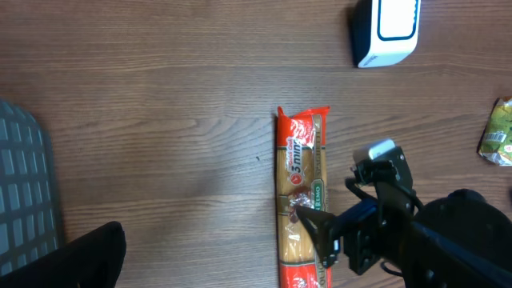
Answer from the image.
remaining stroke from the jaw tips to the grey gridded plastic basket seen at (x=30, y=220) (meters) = 0.147
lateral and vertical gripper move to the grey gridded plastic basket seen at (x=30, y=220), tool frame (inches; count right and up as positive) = [-9.9, -5.0]
